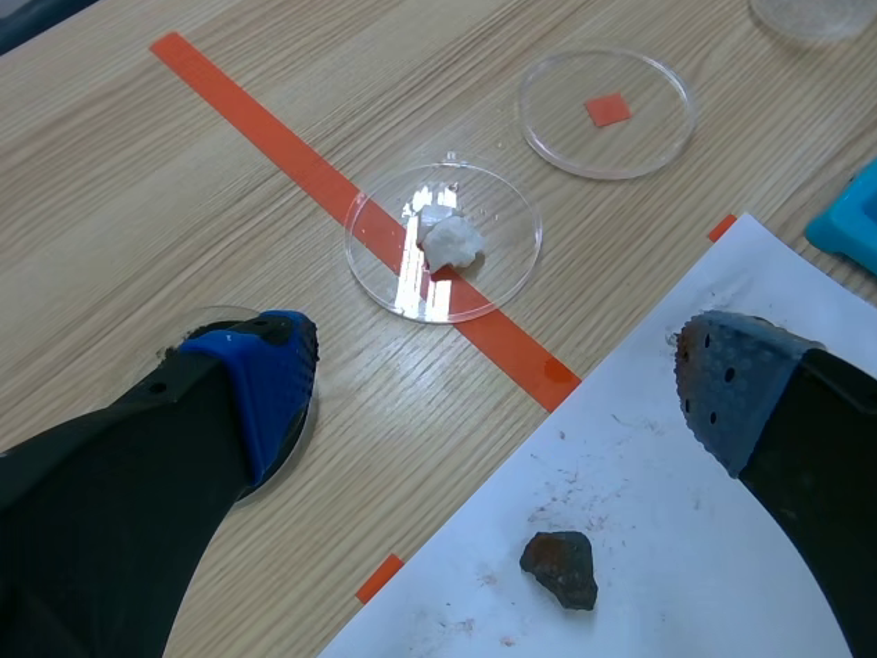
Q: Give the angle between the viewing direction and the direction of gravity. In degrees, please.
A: 25 deg.
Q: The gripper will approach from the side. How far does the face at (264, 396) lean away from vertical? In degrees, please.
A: 8 deg.
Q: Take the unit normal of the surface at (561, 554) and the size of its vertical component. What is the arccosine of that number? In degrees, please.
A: 25 deg.
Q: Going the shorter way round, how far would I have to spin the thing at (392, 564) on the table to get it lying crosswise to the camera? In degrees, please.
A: 43 deg.
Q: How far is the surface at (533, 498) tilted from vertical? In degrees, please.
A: 89 deg.
